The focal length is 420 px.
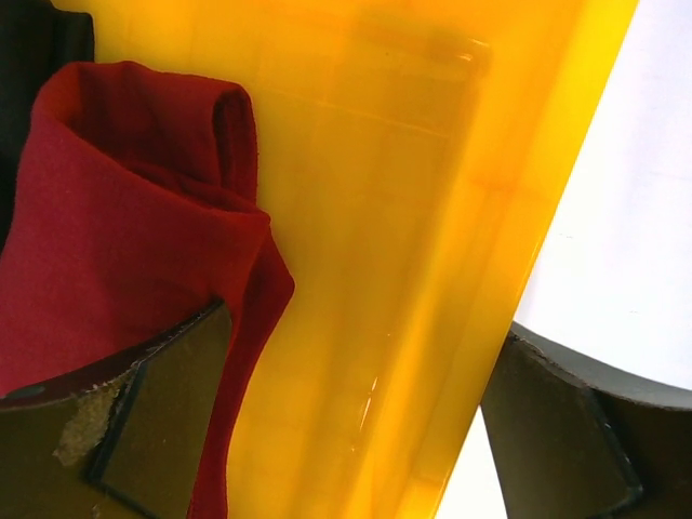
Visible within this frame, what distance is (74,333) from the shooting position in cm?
13.2

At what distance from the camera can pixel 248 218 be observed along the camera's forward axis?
134mm

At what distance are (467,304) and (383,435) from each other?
7.2 centimetres

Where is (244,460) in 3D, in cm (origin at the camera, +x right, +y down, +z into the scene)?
(-4.5, 8.4, 18.0)

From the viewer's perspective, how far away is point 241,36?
13.9 centimetres

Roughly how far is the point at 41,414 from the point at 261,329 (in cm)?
9.5

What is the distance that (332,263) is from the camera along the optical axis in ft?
0.513

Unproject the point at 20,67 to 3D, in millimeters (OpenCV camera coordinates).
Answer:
(-109, -65, 139)

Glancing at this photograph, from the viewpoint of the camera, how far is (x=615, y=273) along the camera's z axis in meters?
0.160

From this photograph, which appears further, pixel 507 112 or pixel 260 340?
pixel 260 340

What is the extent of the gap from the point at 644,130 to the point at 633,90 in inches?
0.57

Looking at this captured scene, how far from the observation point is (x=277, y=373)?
16.8 centimetres

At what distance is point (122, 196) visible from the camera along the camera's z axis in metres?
0.124

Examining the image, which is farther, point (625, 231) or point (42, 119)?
point (625, 231)

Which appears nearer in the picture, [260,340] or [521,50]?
[521,50]

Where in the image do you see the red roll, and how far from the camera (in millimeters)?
(119, 249), 127 millimeters

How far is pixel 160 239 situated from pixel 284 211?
4.4 cm

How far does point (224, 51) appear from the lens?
0.141m
